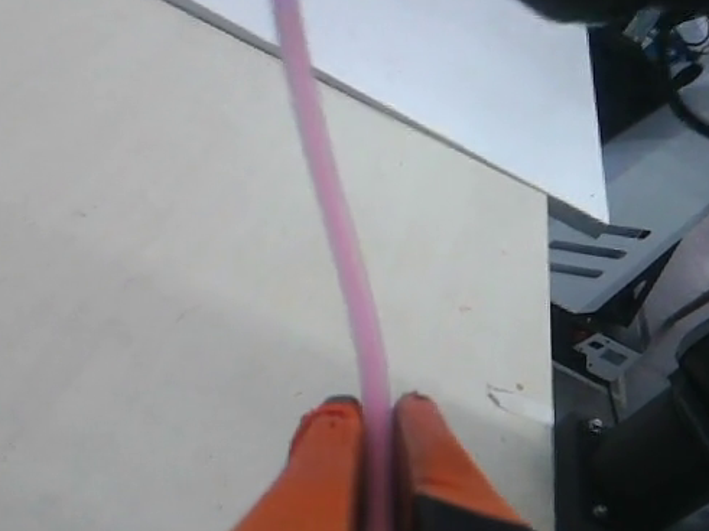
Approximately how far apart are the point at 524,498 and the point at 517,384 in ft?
0.304

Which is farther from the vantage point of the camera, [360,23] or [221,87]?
[360,23]

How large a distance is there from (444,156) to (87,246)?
378 mm

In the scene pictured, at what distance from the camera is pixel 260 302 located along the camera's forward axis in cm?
46.3

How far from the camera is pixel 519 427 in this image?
510 millimetres

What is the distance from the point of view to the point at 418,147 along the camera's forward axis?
0.691m

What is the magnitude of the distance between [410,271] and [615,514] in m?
0.225

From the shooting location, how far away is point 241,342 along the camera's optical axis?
43.6 centimetres

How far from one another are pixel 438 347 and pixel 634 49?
1010 mm

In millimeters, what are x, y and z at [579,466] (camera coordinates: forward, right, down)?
(481, 152, 136)

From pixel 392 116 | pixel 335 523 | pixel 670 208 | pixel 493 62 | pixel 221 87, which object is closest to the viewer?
pixel 335 523

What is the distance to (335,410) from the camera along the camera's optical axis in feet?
0.352

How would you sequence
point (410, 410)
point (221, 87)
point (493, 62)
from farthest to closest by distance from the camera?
point (493, 62)
point (221, 87)
point (410, 410)

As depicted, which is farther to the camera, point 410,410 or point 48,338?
point 48,338

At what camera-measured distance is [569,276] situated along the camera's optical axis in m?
1.392

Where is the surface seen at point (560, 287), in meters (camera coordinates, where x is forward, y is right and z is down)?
(1.407, 0.410, 0.044)

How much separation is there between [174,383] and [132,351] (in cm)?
2.9

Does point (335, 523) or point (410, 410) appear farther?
point (410, 410)

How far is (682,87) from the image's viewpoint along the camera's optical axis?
4.465ft

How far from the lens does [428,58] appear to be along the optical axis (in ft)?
2.604

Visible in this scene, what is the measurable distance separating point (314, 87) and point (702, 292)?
111.6 cm

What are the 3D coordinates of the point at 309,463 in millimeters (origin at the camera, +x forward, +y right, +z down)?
(91, -6, 25)

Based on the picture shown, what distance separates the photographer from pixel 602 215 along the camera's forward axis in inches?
30.50
